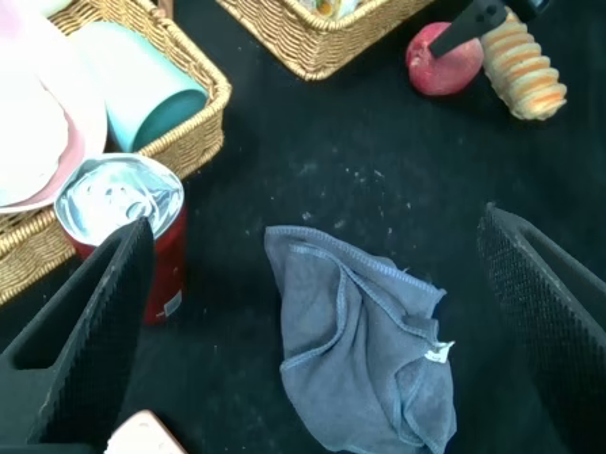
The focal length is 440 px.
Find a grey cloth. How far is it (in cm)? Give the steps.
Position in the image: (365, 370)
Endpoints: (284, 357), (438, 342)
Size in pixels = sqrt((438 - 284)^2 + (357 - 342)^2) = 155 px
True size: about 11.1 cm
Distance = focal length * true size / size in pixels = 440 * 11.1 / 155 = 31.5 cm
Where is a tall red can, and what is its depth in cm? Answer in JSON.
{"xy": [121, 189], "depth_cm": 20.7}
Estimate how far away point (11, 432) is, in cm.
6.1
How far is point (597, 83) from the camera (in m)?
0.520
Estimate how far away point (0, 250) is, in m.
0.264
